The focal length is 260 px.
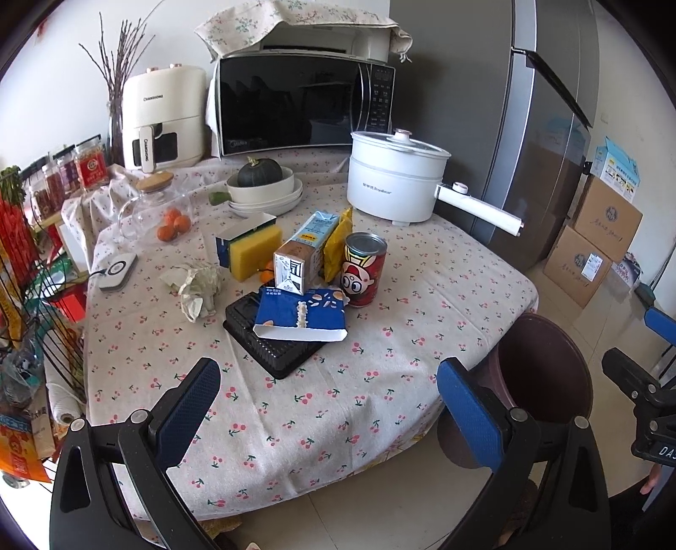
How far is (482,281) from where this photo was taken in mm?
420

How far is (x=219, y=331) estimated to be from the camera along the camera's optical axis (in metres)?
0.306

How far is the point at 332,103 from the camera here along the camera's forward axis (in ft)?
1.746

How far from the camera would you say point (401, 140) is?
0.505 metres

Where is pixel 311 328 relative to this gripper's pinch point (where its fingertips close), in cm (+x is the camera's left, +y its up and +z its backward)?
(1.9, -0.7, -12.3)

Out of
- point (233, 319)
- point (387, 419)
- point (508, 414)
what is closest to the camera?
point (508, 414)

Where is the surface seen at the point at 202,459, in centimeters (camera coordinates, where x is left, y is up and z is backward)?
(12.1, -16.5, -18.2)

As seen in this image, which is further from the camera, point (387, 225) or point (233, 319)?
point (387, 225)

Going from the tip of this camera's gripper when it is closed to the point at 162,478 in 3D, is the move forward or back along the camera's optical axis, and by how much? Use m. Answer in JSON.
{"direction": "back", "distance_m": 0.090}

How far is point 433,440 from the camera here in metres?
0.482

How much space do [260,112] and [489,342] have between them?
0.628m

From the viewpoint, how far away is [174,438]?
6.3 cm

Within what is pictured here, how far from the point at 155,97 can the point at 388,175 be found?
0.586 metres

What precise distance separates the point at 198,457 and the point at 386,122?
2.632 feet

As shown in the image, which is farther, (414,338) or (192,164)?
(192,164)

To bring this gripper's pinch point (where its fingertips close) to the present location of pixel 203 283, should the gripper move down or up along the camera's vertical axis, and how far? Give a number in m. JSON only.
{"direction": "up", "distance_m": 0.037}

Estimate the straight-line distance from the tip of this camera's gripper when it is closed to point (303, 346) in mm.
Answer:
157

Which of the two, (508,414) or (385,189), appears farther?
(385,189)

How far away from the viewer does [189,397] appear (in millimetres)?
79

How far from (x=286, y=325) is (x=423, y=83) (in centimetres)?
86.3

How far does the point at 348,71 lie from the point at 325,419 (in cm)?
70.8

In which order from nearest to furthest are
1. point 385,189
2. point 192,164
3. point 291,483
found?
point 291,483
point 385,189
point 192,164

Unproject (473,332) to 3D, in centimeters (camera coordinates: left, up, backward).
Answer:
(-19.9, -6.6, -31.7)

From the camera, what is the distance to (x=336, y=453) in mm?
226

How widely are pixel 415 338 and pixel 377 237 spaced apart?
0.137 meters

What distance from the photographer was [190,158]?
54.1 centimetres

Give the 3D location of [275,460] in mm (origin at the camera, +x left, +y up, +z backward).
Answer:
(50, -158, -193)
